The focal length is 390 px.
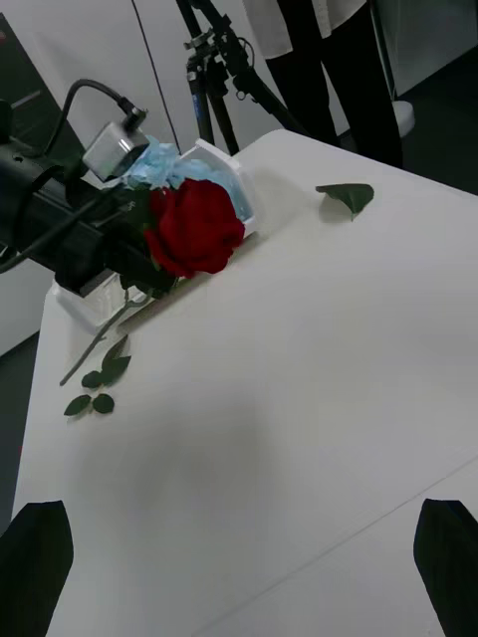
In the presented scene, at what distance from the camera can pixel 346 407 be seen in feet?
1.24

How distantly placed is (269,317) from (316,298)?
0.216 ft

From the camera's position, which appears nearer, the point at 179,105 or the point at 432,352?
the point at 432,352

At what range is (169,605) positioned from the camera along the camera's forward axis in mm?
334

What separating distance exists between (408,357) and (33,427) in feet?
1.84

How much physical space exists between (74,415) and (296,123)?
3.289 feet

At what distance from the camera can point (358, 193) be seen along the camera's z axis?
0.59 meters

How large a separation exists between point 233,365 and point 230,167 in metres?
0.33

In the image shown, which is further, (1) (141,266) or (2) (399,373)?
(2) (399,373)

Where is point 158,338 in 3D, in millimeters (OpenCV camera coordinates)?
(-117, 30, 611)

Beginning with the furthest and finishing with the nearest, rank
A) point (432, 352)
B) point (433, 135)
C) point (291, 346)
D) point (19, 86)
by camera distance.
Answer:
point (433, 135)
point (19, 86)
point (291, 346)
point (432, 352)

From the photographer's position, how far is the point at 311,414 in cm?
39.3

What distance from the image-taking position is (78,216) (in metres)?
0.30

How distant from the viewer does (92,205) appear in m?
0.31

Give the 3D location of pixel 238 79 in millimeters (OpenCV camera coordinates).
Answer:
(11, -618, 995)

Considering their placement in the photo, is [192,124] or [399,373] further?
[192,124]

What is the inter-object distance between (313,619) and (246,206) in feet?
1.81

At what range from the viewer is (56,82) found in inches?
75.19

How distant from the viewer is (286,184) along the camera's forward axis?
74.9 centimetres

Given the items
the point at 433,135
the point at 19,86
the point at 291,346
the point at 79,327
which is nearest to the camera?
the point at 291,346

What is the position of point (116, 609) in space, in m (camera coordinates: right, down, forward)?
(-0.108, 0.267, 0.356)

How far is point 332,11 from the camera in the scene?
1.22 metres

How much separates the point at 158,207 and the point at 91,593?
14.67 inches
